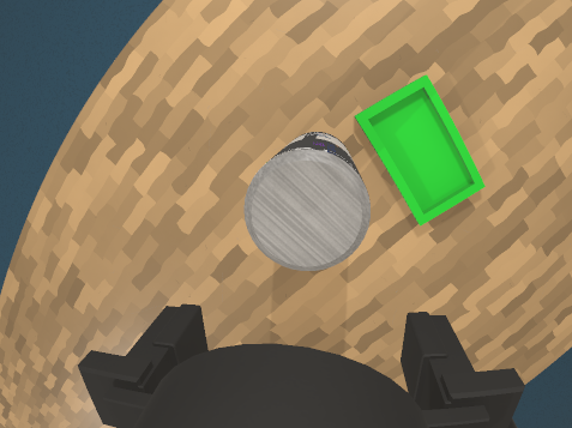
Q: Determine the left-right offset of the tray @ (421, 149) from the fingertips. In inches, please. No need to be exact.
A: Right by 3 inches
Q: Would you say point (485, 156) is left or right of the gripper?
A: Right
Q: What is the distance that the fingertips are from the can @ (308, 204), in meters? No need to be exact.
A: 0.05 meters
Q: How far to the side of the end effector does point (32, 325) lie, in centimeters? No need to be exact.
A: Left by 36 centimeters
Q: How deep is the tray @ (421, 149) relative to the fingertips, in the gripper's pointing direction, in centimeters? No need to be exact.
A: 16 centimeters
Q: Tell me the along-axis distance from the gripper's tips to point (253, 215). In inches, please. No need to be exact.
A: 1 inch
